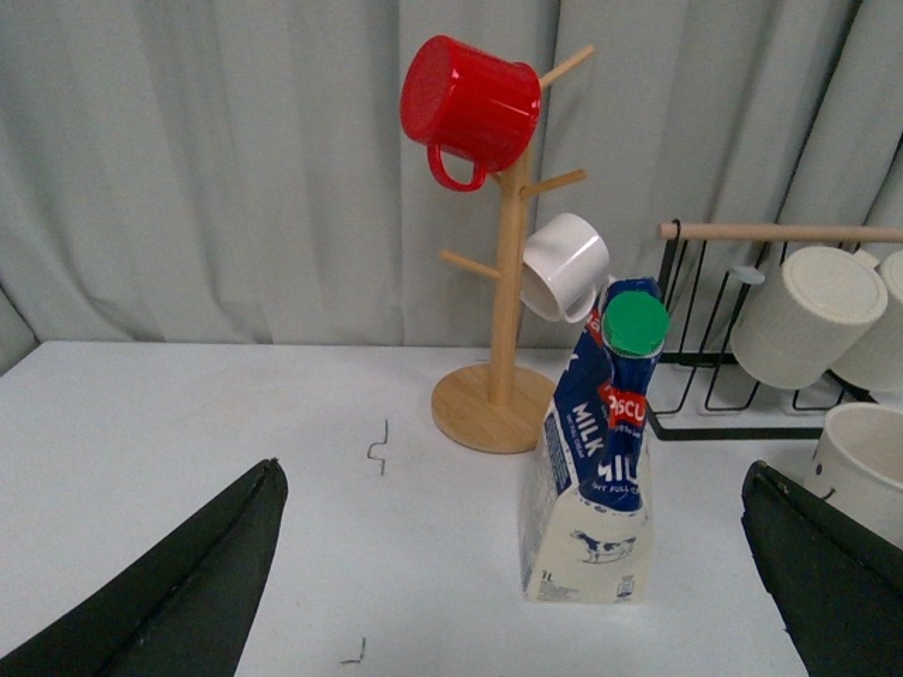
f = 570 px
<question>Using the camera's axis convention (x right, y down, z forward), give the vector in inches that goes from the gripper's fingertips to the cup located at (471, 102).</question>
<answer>[0.2, -6.8, 9.6]</answer>
